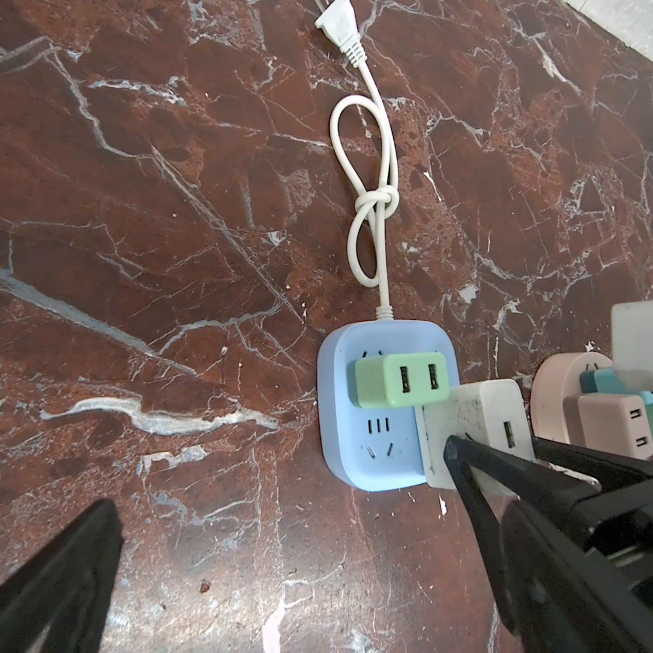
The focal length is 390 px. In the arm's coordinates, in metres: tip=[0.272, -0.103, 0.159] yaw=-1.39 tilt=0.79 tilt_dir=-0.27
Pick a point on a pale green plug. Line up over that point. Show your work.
Pale green plug: at (397, 379)
Spot straight below the gripper: (204, 453)
Gap right in the image: about 0.085 m
Gap up in the image: about 0.038 m
Image right, in the arm's axes = (cos(yaw), sin(yaw)) = (cos(-1.39), sin(-1.39)) = (0.180, -0.984)
Image up, in the arm's axes = (-sin(yaw), cos(yaw)) = (0.984, 0.180)
Move = gap right * image right + gap up * image up = 0.085 * (0.180, -0.984) + 0.038 * (0.984, 0.180) = (0.053, -0.077) m
New position = tip + move = (0.272, -0.103) + (0.053, -0.077) = (0.325, -0.180) m
Distance to move = sqrt(0.053^2 + (-0.077)^2) = 0.093 m
Already lined up (within 0.02 m)? 0.093 >= 0.02, so no
